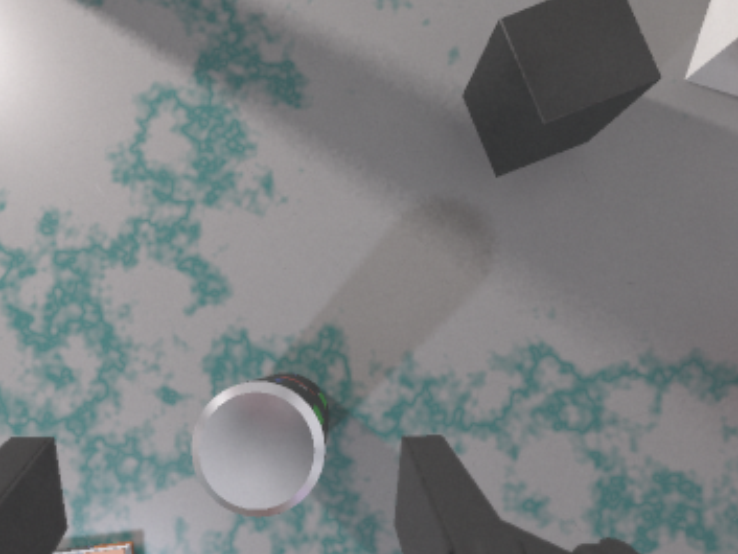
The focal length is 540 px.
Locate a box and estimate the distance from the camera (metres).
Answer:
[559,74], 0.289 metres

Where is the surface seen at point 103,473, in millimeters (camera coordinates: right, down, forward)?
(-170, 126, 319)

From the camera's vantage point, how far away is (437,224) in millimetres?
357

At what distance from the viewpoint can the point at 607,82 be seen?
290mm

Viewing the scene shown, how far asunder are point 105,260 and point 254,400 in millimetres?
196

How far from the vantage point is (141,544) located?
314 millimetres

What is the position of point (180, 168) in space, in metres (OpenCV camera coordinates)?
(-0.125, -0.070, 0.352)

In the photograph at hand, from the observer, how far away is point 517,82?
296 millimetres

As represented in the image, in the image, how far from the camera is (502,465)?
0.337 meters

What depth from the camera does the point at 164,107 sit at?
358mm

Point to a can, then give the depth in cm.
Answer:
[262, 444], 20.1 cm

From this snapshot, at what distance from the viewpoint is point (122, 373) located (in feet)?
1.081

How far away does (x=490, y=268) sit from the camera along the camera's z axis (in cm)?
35.5
